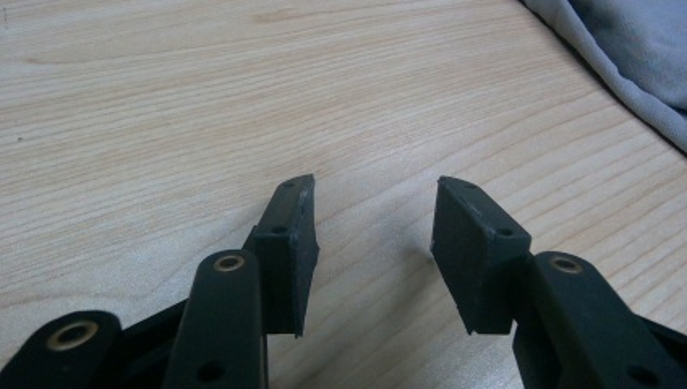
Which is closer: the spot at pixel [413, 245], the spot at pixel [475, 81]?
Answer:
spot at pixel [413, 245]
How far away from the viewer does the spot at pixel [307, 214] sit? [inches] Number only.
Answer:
3.4
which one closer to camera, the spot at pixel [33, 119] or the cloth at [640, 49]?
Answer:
spot at pixel [33, 119]
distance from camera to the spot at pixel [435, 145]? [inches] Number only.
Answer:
5.4
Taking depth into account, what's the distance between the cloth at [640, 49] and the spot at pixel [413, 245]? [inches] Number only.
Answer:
5.6
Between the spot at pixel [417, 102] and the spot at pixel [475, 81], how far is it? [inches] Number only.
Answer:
1.3
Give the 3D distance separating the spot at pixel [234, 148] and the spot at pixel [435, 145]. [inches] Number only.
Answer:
3.0
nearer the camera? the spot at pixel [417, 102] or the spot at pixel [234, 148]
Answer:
spot at pixel [234, 148]
